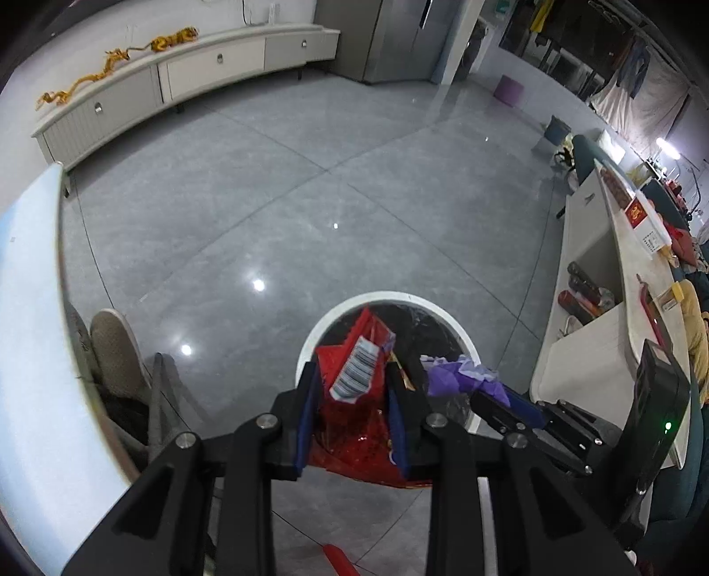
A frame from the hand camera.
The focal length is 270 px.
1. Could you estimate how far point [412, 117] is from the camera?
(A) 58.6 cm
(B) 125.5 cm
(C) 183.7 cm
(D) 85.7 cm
B
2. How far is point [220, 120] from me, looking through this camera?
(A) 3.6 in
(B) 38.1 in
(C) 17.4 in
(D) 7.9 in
B
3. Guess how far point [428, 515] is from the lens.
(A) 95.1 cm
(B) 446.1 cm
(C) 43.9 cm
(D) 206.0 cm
C
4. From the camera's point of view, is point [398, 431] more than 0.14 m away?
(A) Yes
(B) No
B
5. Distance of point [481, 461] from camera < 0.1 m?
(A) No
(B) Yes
B
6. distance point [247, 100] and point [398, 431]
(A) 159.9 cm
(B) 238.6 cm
A
